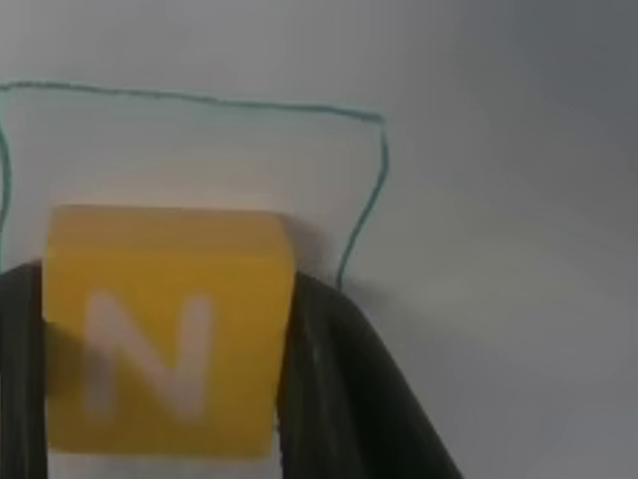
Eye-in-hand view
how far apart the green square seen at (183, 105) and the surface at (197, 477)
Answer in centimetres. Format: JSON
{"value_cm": 5.6}

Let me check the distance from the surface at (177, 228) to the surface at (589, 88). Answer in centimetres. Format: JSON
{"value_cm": 5.3}

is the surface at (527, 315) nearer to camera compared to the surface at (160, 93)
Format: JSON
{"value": false}

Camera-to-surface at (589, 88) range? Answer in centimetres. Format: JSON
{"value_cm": 12.5}

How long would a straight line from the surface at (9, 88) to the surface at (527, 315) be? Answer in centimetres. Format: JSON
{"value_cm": 7.6}

